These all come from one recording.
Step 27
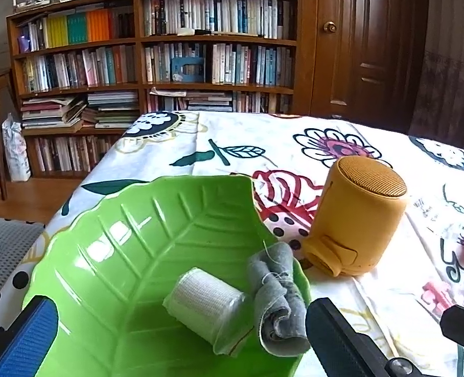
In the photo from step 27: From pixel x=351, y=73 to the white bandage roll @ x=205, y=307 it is 1863 millimetres.
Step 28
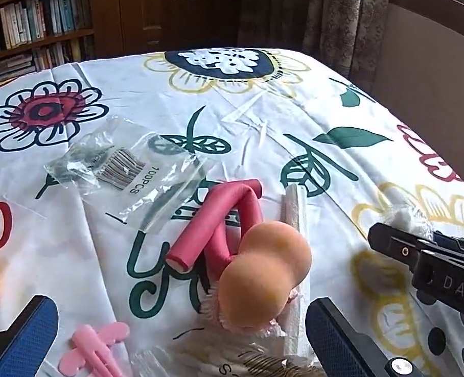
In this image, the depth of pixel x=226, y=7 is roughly 1621 millimetres.
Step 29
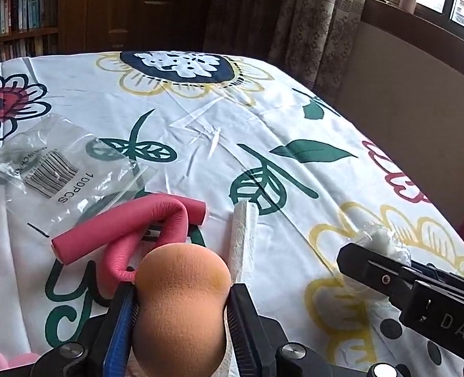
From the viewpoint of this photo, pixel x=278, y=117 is 347 millimetres away.
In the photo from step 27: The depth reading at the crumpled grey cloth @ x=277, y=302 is 154 millimetres.
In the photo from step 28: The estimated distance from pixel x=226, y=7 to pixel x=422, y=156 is 1665 millimetres.
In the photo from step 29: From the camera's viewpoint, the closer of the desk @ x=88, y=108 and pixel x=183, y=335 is pixel x=183, y=335.
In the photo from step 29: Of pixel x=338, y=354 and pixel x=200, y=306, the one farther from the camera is pixel x=338, y=354.
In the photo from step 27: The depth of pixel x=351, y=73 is 1705 millimetres.
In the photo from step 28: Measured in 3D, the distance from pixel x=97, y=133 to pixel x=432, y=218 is 304 millimetres.
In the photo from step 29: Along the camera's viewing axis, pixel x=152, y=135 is 259 millimetres out.
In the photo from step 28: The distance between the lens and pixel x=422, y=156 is 324 millimetres.
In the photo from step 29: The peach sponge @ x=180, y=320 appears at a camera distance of 90 millimetres.
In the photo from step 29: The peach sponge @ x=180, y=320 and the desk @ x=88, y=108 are 247 millimetres apart.
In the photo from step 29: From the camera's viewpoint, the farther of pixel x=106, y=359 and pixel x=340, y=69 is pixel x=340, y=69.
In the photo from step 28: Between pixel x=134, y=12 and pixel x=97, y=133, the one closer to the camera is pixel x=97, y=133.
